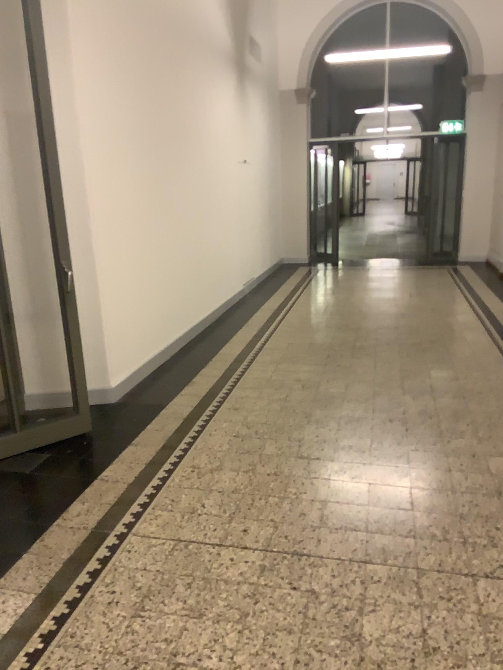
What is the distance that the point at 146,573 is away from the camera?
2172 millimetres

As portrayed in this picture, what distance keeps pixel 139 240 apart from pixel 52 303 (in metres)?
0.89

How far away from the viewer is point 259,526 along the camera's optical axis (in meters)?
2.45

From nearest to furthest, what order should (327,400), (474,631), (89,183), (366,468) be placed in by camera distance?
(474,631), (366,468), (89,183), (327,400)

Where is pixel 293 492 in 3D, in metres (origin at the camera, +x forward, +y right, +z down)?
(2.71, 0.21, 0.81)

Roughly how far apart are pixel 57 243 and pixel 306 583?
2201 millimetres

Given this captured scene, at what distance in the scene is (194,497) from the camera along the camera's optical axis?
270 centimetres

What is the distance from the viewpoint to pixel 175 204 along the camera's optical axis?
496cm

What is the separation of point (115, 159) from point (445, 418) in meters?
2.82

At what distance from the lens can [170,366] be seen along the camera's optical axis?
4652 mm

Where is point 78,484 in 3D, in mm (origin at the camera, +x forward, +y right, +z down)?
(2846, -886, 808)

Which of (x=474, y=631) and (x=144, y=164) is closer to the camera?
(x=474, y=631)

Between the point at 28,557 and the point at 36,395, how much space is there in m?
1.70

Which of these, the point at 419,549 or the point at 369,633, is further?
the point at 419,549

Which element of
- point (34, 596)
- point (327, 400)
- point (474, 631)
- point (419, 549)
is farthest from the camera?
point (327, 400)

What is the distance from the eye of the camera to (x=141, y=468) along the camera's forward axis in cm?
299

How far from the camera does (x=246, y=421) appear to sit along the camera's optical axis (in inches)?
139

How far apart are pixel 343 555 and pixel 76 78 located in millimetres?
3062

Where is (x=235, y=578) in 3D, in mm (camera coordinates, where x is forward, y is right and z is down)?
(2125, -56, 967)

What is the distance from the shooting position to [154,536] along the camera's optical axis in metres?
2.40

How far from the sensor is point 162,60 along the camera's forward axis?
4.68 meters

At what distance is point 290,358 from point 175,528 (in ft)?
7.96
